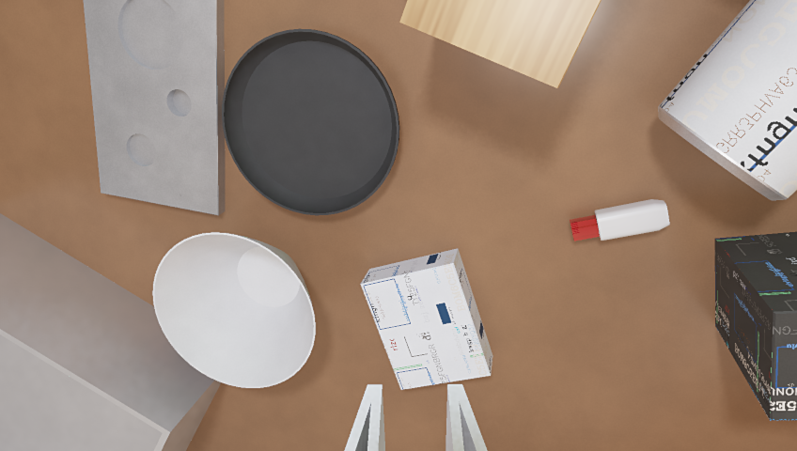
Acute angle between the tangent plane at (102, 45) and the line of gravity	90°
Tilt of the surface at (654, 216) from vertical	87°
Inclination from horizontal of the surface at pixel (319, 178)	0°
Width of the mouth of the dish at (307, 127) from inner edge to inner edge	4 inches
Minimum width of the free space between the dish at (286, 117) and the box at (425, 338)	2 inches
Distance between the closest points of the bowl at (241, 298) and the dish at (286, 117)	1 inch
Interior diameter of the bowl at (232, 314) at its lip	4 inches
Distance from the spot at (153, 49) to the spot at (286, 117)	4 inches
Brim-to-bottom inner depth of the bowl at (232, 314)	2 inches
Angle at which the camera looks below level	66°
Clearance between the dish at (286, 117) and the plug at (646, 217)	4 inches
